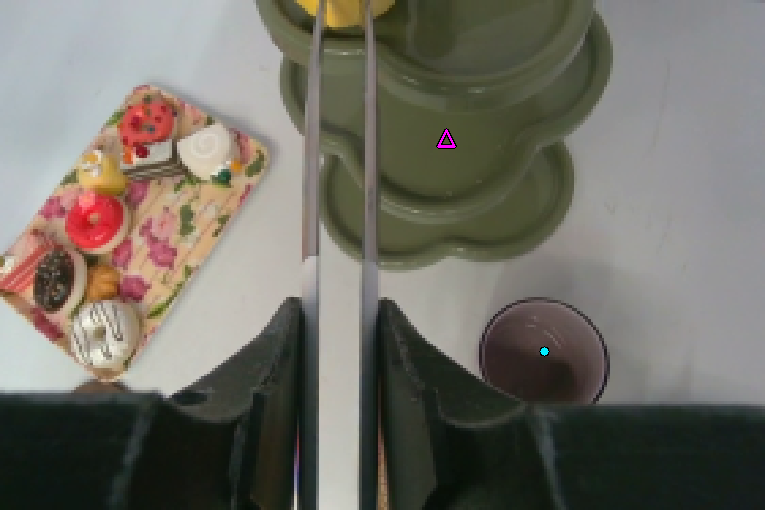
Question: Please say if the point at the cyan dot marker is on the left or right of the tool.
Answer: right

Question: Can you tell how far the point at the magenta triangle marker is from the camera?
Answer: approximately 12.4 inches

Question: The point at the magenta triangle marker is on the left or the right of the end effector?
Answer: right

